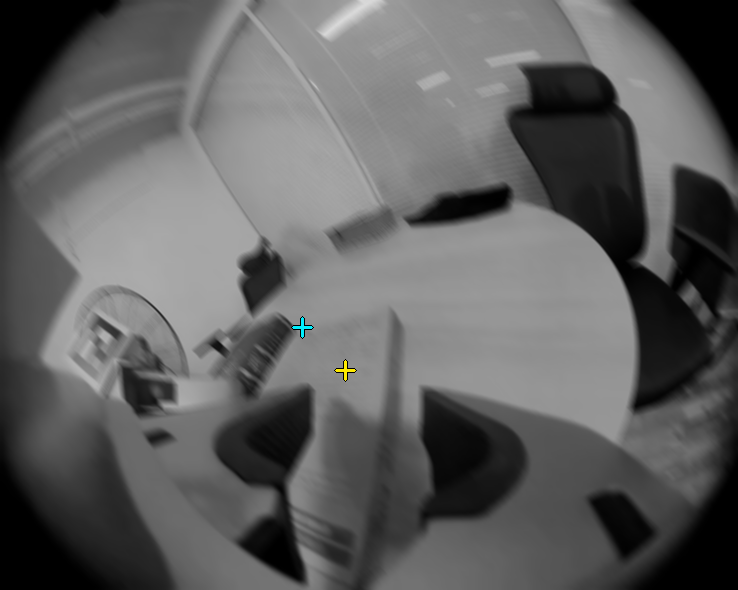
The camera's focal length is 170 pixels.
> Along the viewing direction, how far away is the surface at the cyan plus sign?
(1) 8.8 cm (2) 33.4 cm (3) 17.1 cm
2
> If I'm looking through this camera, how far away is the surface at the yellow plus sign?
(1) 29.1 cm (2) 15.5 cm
2
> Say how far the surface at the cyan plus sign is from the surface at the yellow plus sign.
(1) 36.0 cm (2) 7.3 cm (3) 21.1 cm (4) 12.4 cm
3
